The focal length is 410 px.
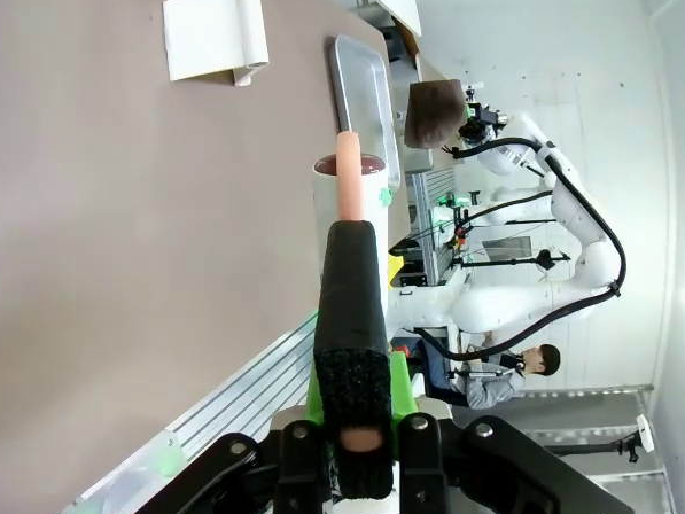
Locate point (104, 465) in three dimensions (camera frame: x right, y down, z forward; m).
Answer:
(-0.221, 0.187, 0.304)

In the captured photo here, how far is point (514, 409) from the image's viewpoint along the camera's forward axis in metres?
4.134

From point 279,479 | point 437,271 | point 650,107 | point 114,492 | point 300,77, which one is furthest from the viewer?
point 650,107

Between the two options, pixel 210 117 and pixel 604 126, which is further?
pixel 604 126

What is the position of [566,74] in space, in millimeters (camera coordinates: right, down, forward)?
(2038, -1718, 3190)

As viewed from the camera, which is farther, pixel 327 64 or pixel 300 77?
pixel 327 64

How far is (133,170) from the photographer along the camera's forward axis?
0.367 meters

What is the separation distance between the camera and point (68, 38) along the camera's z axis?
0.925 feet

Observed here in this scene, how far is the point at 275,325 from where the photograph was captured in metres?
0.578

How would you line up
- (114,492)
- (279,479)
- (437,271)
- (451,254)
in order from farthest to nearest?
(451,254)
(437,271)
(114,492)
(279,479)

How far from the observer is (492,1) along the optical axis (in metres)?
3.280

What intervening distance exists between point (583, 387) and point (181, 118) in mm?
4756

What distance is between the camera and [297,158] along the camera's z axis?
2.138ft

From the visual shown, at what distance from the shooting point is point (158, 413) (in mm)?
374

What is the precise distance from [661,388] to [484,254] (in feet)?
8.935

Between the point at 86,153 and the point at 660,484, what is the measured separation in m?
4.038

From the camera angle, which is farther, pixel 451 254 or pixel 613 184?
pixel 613 184

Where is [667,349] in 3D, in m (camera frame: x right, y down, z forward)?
(3.295, 0.904, 3.228)

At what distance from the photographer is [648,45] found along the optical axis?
2.674 meters

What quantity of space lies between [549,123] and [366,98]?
10.535 ft

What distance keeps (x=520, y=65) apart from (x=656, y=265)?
2331mm

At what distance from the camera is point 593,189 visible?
11.061 ft

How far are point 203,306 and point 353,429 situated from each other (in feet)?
1.252
